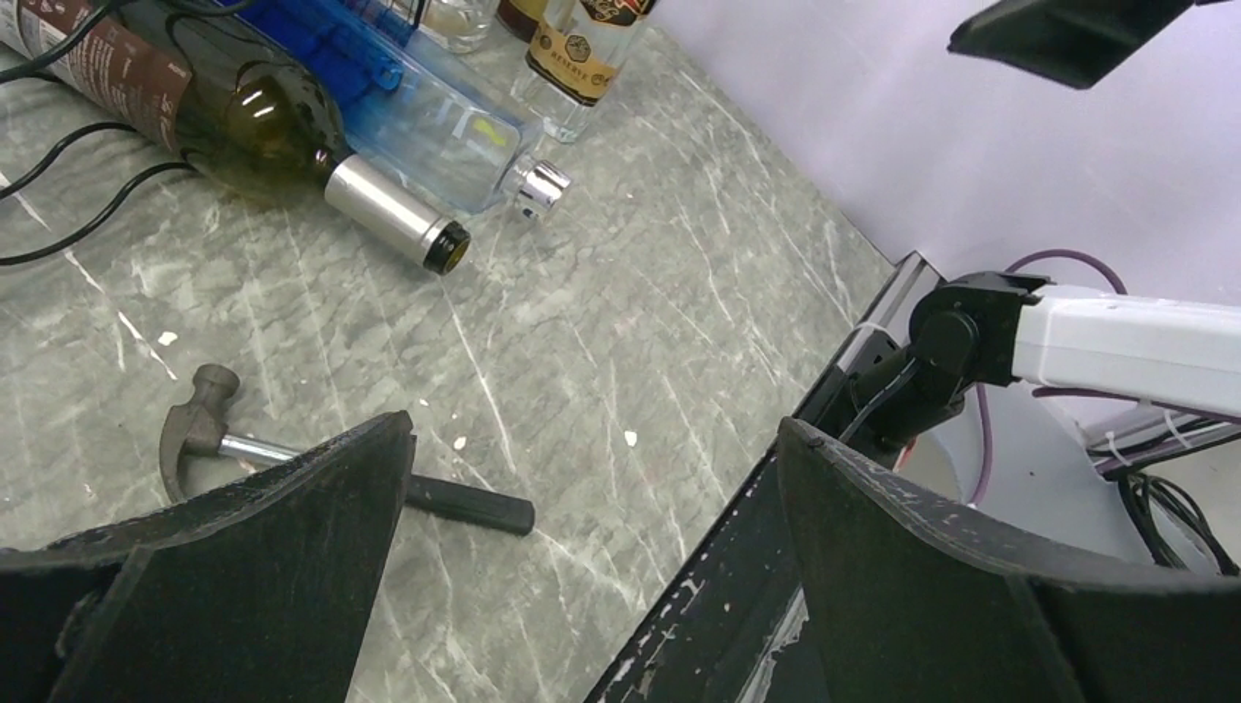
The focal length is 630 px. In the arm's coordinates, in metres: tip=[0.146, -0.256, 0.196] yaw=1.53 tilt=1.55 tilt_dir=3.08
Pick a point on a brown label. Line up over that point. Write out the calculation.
Brown label: at (562, 59)
Going straight down, the gripper lands at: (402, 617)
Offset right in the image ≈ 0.016 m
Offset up in the image ≈ 0.367 m
Image right, in the arm's axes = (cos(yaw), sin(yaw)) = (cos(1.53), sin(1.53)) = (0.041, 0.999)
Image up, in the arm's axes = (-sin(yaw), cos(yaw)) = (-0.999, 0.041)
Move = offset right × image right + offset up × image up = 0.016 × (0.041, 0.999) + 0.367 × (-0.999, 0.041) = (-0.366, 0.031) m
Target = tip + move = (0.146, -0.256) + (-0.366, 0.031) = (-0.220, -0.225) m
Distance to move = √((-0.366)² + 0.031²) = 0.367 m
Lined up before the move (within 0.02 m)? 0.367 ≥ 0.02, so no
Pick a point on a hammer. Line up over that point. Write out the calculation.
Hammer: at (195, 435)
Going straight down, the gripper lands at: (402, 617)
Offset right in the image ≈ -0.101 m
Offset up in the image ≈ 0.054 m
Image right, in the arm's axes = (cos(yaw), sin(yaw)) = (cos(1.53), sin(1.53)) = (0.041, 0.999)
Image up, in the arm's axes = (-sin(yaw), cos(yaw)) = (-0.999, 0.041)
Move = offset right × image right + offset up × image up = -0.101 × (0.041, 0.999) + 0.054 × (-0.999, 0.041) = (-0.058, -0.099) m
Target = tip + move = (0.146, -0.256) + (-0.058, -0.099) = (0.088, -0.355) m
Distance to move = √((-0.058)² + (-0.099)²) = 0.115 m
Lined up before the move (within 0.02 m)? 0.115 ≥ 0.02, so no
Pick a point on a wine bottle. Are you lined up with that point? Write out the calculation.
Wine bottle: at (183, 72)
Going straight down, the gripper lands at: (402, 617)
Offset right in the image ≈ -0.157 m
Offset up in the image ≈ 0.189 m
Image right, in the arm's axes = (cos(yaw), sin(yaw)) = (cos(1.53), sin(1.53)) = (0.041, 0.999)
Image up, in the arm's axes = (-sin(yaw), cos(yaw)) = (-0.999, 0.041)
Move = offset right × image right + offset up × image up = -0.157 × (0.041, 0.999) + 0.189 × (-0.999, 0.041) = (-0.195, -0.149) m
Target = tip + move = (0.146, -0.256) + (-0.195, -0.149) = (-0.049, -0.405) m
Distance to move = √((-0.195)² + (-0.149)²) = 0.245 m
Lined up (within 0.02 m)? 0.245 ≥ 0.02, so no
